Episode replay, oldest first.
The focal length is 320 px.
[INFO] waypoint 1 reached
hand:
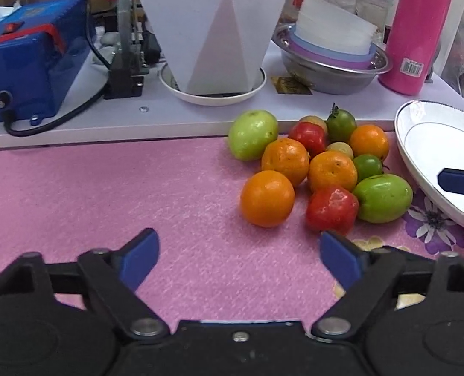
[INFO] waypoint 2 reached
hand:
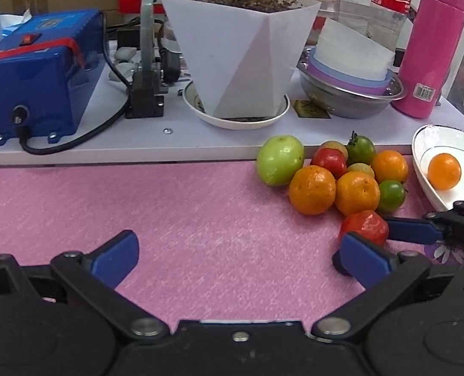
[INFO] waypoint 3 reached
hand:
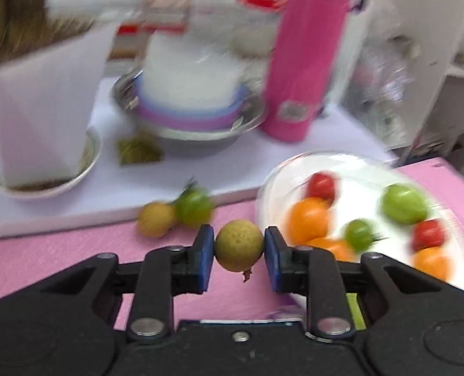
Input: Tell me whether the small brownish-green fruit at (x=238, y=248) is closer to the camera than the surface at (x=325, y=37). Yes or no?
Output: yes
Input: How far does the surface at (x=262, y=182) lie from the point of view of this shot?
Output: 287 millimetres
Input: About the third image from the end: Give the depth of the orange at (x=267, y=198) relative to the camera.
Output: 204 millimetres
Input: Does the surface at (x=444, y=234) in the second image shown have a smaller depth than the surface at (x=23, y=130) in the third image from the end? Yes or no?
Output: yes
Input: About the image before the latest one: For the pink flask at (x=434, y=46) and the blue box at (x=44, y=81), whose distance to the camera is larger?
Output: the pink flask
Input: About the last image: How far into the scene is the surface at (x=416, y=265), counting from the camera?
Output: 220 millimetres
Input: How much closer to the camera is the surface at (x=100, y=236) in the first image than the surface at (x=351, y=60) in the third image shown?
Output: 207 millimetres
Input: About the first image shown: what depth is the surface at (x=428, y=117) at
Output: 313 millimetres
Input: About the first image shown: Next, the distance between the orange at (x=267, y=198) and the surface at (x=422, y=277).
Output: 132 millimetres
